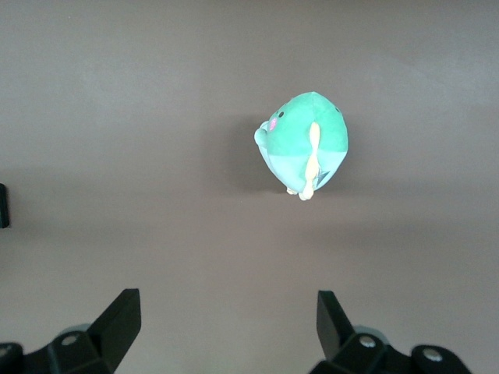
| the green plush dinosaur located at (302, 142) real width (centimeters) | 11 |
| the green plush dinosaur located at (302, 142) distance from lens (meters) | 0.35 |
